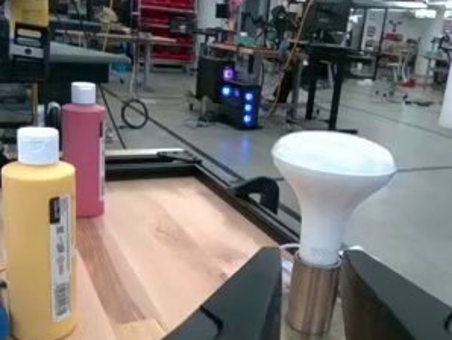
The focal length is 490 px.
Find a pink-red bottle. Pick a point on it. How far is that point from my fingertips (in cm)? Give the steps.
Where the fingertips would meet: at (312, 267), depth ≈ 10.9 cm
Pink-red bottle: at (85, 113), depth ≈ 57.6 cm
Forward = object depth − fingertip depth = 57.6 − 10.9 = 46.7 cm
Right of the fingertips ≈ -22.1 cm
Down from the fingertips ≈ -10.2 cm
Straight-line distance = √(forward² + right² + down²) = √(46.7² + (-22.1)² + (-10.2)²) = 52.7 cm
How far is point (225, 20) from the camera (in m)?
5.876
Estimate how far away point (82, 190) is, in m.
0.604
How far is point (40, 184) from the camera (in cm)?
33.7
